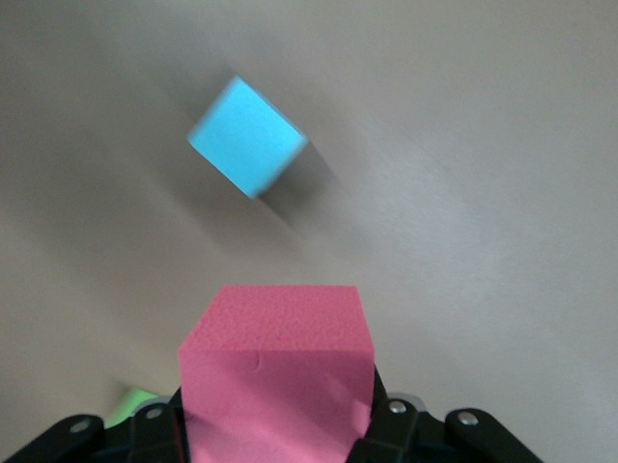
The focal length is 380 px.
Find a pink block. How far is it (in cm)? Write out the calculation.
Pixel: (275, 357)
Endpoints: (181, 374), (373, 374)
Apparent size = 373 - 181 = 192 px
True size ≈ 5.5 cm
Distance = focal length * true size / apparent size = 380 * 5.5 / 192 = 10.9 cm
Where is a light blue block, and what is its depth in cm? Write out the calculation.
Pixel: (243, 135)
Endpoints: (218, 169), (273, 107)
Apparent size = sqrt((273 - 218)^2 + (169 - 107)^2) = 83 px
True size ≈ 5.9 cm
Distance = focal length * true size / apparent size = 380 * 5.9 / 83 = 27.0 cm
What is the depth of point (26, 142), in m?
0.335
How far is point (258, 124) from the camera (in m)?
0.261
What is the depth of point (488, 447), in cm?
9.3
